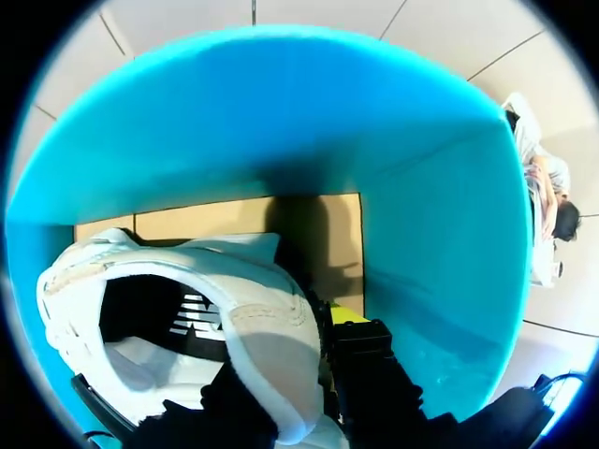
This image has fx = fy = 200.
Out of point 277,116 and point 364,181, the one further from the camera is point 364,181.
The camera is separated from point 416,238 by 0.095 m.
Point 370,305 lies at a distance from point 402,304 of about 0.049 m.
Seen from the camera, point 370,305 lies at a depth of 0.155 m.
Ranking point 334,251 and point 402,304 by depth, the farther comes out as point 334,251.
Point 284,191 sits 0.136 m from the camera.
